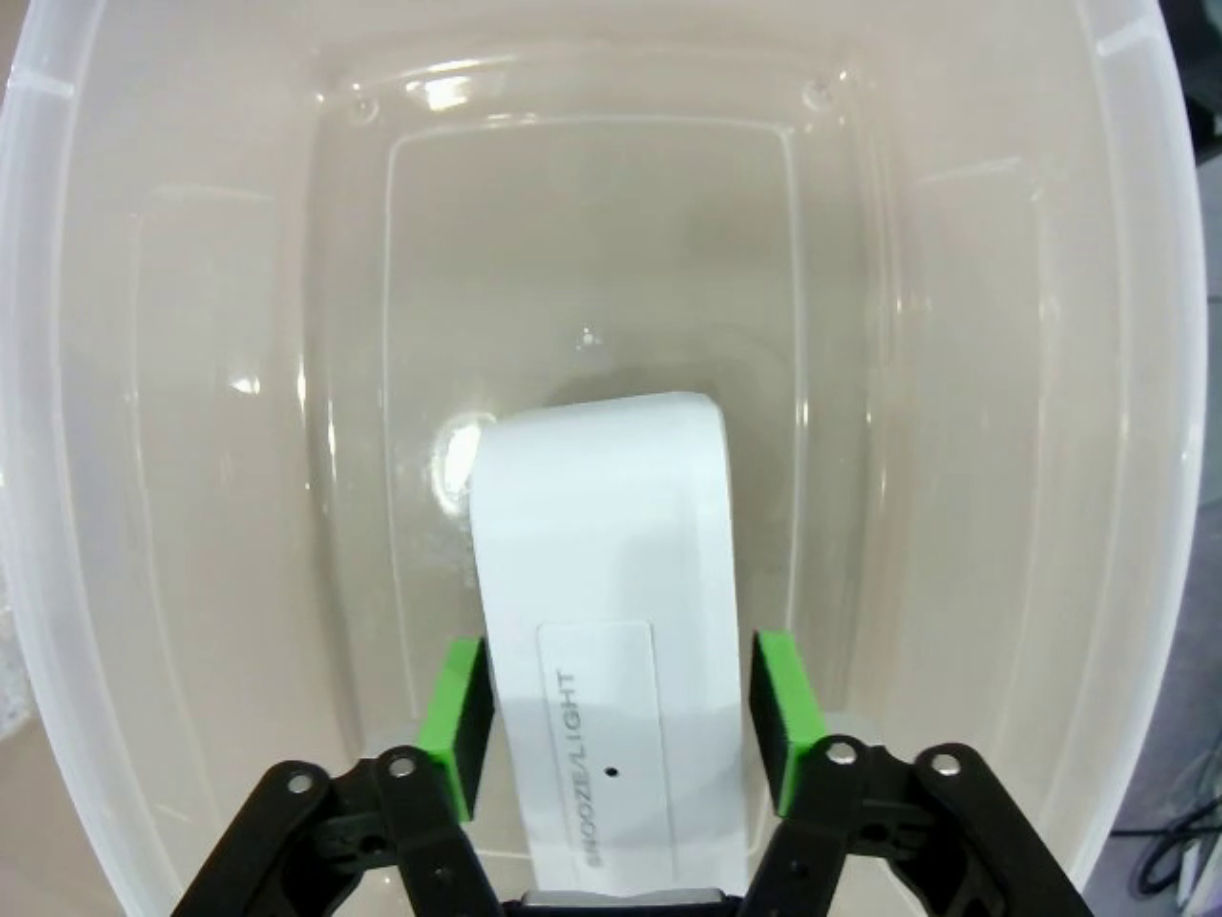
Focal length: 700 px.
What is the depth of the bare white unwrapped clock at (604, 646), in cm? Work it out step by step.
Physical size ≈ 4.5 cm
Endpoints: (491, 653), (737, 639)
Size in pixels = √((737 - 491)² + (653 - 639)²) = 246 px
Distance = focal length · physical size / size in pixels = 700 · 4.5 / 246 = 12.8 cm
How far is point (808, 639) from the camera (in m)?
0.20
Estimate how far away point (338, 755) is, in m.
0.21
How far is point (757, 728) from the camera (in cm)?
12.8
